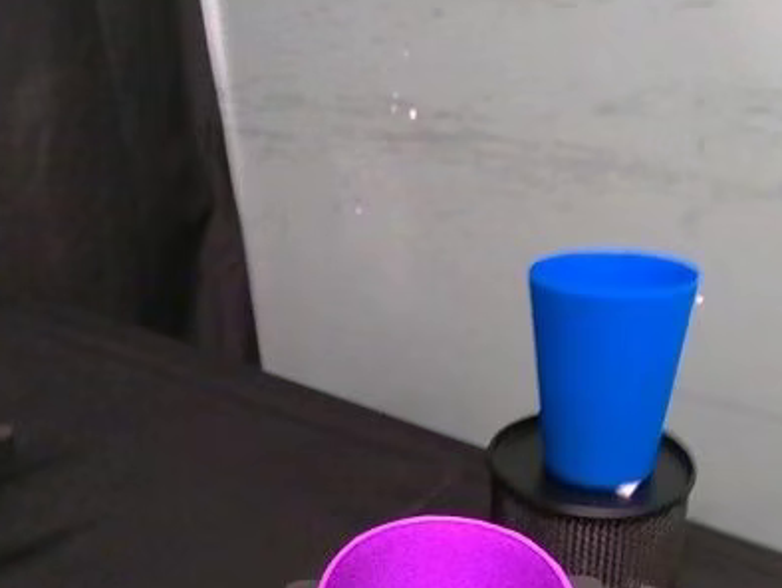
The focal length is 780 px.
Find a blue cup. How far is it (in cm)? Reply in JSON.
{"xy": [610, 308], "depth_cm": 27.2}
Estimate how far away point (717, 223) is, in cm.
65.4
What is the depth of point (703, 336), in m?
0.694
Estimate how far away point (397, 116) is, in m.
0.846
